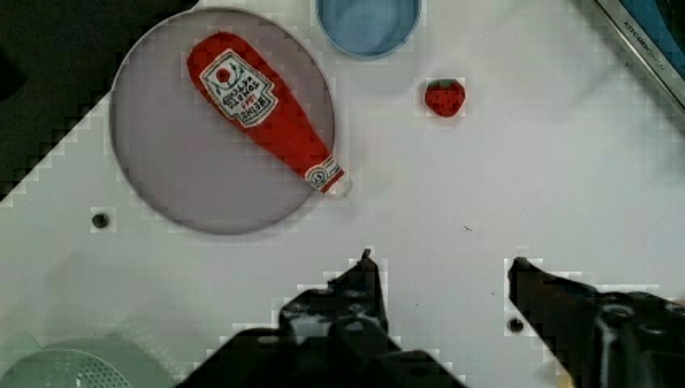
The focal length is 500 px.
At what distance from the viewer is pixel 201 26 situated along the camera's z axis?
49.7 centimetres

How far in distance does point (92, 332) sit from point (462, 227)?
1.369ft

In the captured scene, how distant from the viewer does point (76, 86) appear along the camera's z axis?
3.711 ft

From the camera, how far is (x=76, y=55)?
1.13 m

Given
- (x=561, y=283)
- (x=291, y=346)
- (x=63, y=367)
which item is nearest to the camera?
(x=291, y=346)

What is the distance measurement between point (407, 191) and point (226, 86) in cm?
22.1

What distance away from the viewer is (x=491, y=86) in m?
0.56

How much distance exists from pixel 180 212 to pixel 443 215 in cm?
28.6

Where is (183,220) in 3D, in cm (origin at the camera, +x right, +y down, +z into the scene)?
(-17.9, 3.4, 53.5)

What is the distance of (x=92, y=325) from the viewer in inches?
21.15

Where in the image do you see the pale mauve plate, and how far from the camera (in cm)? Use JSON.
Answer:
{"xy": [175, 173], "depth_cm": 53.1}

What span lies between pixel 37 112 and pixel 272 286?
89.2 cm

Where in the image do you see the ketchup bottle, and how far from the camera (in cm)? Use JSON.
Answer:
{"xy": [262, 110], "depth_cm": 48.2}

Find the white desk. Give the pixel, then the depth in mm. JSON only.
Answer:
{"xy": [483, 186], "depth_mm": 556}

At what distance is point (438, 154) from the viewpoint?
1.826 feet

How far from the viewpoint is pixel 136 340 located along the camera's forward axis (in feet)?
1.77

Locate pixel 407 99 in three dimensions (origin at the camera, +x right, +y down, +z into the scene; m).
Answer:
(0.064, -0.099, 0.554)

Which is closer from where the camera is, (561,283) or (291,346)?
(291,346)

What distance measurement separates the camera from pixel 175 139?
1.732ft
